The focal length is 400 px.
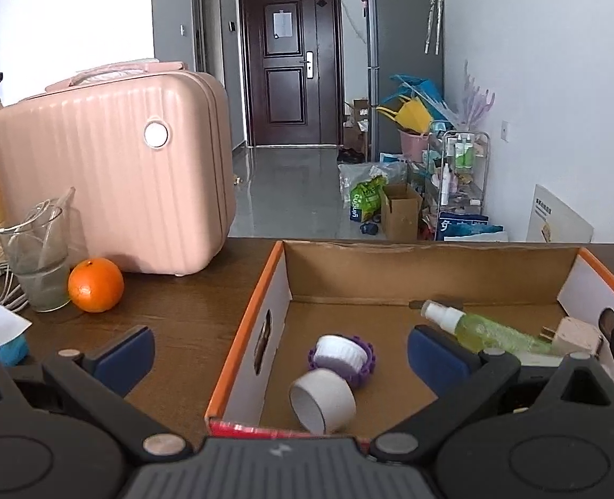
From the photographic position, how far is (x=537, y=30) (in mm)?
1168

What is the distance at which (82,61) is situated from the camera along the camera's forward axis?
7.586 ft

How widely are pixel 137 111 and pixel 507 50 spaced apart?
1749 mm

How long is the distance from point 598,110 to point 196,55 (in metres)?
3.184

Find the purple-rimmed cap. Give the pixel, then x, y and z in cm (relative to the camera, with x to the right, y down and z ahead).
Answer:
(342,354), at (2.7, 7.8, 28.9)

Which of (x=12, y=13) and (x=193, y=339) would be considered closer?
(x=193, y=339)

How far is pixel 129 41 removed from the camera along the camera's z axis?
225.2cm

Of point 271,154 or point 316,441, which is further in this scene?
point 271,154

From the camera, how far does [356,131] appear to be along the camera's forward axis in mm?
4006

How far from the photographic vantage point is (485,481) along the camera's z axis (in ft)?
0.162

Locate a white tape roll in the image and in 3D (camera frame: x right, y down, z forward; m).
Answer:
(321, 400), at (0.010, 0.098, 0.245)

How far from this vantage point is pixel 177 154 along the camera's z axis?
15.22 inches

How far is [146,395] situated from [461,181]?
74.10 inches

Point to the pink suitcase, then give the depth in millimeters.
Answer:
(114, 169), 393 millimeters

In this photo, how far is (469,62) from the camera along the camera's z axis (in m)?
2.041

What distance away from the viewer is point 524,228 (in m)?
1.462

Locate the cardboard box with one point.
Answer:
[423,270]

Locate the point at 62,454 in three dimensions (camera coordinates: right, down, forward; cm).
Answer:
(-3.9, 3.4, 5.0)

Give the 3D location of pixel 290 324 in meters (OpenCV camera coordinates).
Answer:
(-0.016, 0.073, 0.386)

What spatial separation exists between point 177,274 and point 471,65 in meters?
2.217

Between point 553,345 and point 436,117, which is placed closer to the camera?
point 553,345

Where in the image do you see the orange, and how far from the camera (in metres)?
[96,284], 0.378 metres

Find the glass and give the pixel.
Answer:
(36,256)
